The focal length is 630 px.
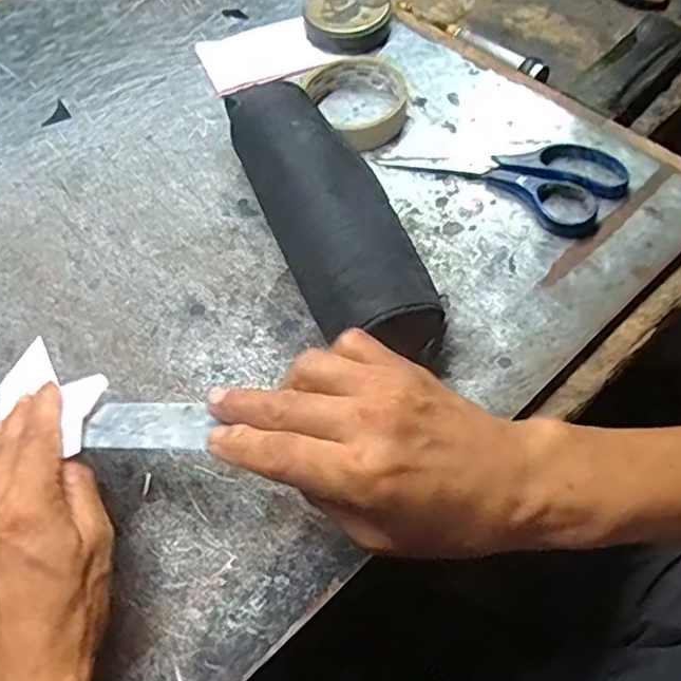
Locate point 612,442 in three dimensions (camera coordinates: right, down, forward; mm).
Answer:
(126, 47, 295)

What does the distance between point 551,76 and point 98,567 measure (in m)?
0.52

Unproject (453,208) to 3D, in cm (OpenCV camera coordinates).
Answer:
(8.2, -9.6, 46.2)

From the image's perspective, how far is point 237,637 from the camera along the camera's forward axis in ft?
1.08

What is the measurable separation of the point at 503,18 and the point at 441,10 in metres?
0.06

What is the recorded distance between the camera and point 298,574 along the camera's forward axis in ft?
1.12

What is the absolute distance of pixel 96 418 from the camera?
339 millimetres

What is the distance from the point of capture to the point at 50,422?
333 millimetres

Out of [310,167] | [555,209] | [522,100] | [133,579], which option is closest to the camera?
[133,579]

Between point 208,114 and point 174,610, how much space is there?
0.38 m

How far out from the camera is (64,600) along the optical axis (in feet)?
0.93

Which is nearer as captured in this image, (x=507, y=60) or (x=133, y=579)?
(x=133, y=579)

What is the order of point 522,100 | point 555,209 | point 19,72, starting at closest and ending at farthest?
point 555,209
point 522,100
point 19,72

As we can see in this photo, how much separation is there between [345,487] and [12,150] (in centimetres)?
42.6

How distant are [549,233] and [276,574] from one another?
28.5cm

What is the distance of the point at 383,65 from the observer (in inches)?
20.14

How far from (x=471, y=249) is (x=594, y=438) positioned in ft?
0.60

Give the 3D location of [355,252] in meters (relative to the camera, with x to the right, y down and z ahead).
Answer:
(0.009, -0.051, 0.365)

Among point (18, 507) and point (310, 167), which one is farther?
point (310, 167)

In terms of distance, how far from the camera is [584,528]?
27.5 centimetres

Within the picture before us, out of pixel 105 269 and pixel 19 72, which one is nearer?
pixel 105 269

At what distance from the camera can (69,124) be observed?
524mm

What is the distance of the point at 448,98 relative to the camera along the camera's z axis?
51.8cm
